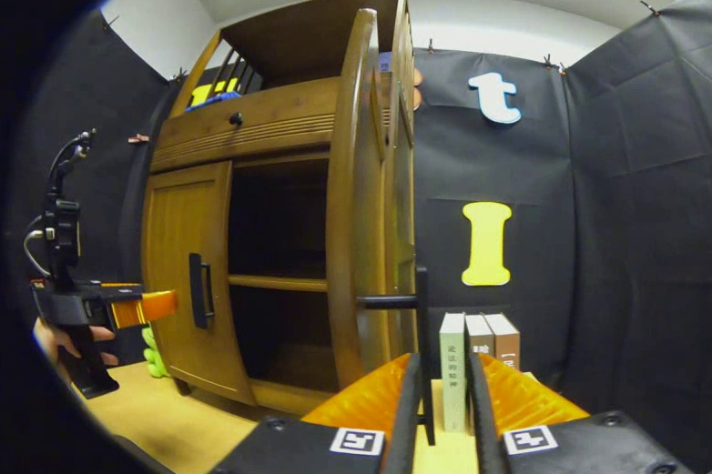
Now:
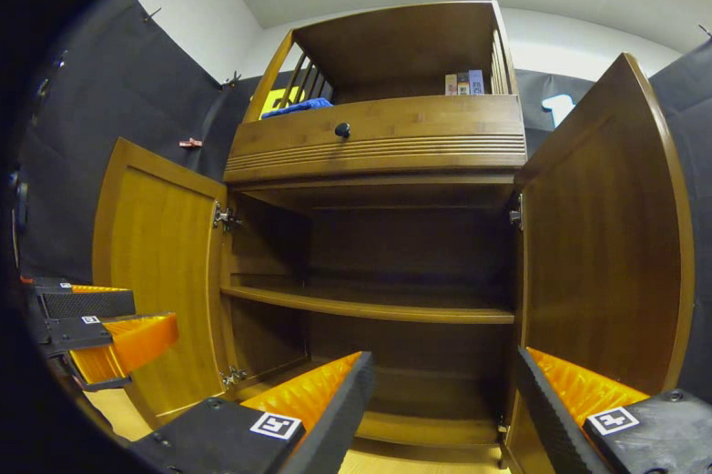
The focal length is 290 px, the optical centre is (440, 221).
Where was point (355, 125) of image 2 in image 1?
[246, 112]
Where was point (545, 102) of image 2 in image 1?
[472, 80]
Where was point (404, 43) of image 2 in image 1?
[322, 31]
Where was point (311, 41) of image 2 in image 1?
[237, 37]
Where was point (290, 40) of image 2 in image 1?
[218, 38]
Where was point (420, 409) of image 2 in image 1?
[331, 384]
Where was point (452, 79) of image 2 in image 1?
hidden
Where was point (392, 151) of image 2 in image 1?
[272, 134]
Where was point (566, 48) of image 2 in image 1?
[517, 31]
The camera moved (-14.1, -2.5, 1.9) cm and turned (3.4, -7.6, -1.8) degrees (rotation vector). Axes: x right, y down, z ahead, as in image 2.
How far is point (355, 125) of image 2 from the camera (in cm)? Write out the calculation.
In image 1: (246, 112)
Lens distortion: too large to triangulate
Depth by eye: about 43.9 cm
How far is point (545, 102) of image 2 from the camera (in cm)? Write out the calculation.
In image 1: (472, 80)
Lens distortion: too large to triangulate
Depth by eye: about 108.1 cm
